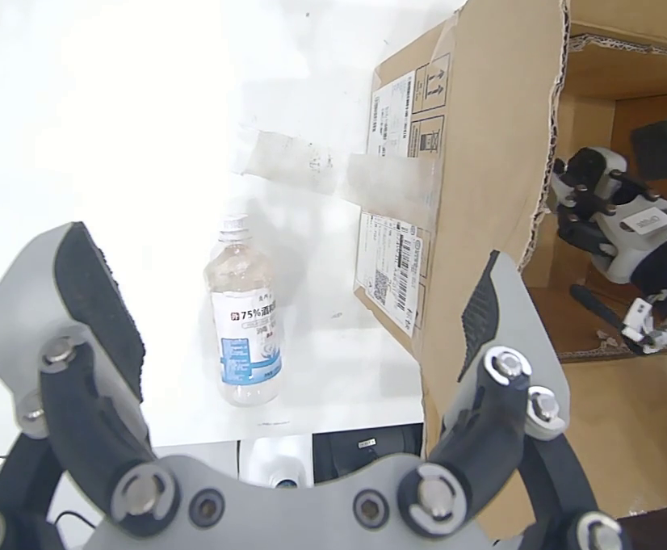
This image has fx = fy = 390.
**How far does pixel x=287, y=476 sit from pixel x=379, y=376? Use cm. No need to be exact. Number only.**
46

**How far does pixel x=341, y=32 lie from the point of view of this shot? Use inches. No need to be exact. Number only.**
14

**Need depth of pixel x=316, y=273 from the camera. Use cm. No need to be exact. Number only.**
42

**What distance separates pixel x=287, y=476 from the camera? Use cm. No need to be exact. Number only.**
80

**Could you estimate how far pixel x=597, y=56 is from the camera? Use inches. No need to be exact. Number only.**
11

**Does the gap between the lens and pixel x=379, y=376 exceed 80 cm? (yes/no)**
no

